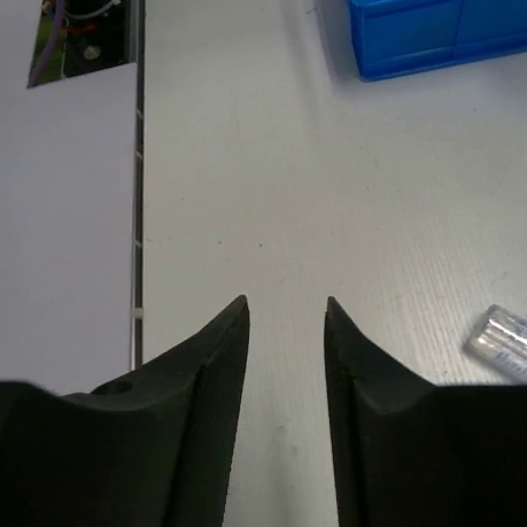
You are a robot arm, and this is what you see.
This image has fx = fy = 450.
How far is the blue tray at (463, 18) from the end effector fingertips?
About 33.5 cm
